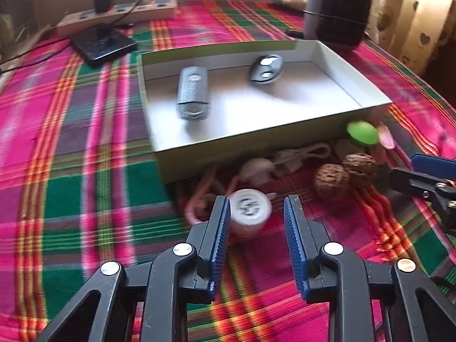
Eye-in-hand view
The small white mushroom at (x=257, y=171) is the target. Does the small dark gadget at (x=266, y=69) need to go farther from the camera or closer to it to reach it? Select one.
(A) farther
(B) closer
(B)
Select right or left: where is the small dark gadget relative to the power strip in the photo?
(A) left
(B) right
(B)
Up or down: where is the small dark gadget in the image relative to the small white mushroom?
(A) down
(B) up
(B)
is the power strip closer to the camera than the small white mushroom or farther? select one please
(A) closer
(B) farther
(B)
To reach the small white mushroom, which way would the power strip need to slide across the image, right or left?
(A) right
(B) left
(A)
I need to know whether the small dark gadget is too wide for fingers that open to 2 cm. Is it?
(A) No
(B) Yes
(B)
